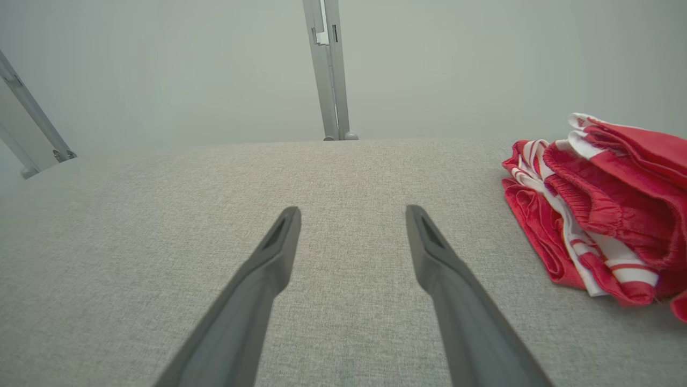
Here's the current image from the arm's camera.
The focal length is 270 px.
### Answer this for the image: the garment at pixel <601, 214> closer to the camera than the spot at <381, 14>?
Yep.

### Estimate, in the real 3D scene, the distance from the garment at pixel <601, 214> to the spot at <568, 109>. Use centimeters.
58.8 cm.

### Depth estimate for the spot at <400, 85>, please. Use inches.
24.1 in.

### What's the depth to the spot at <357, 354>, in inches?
6.3 in.

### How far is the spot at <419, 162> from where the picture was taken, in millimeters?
321 mm.

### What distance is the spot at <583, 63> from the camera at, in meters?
0.530 m.

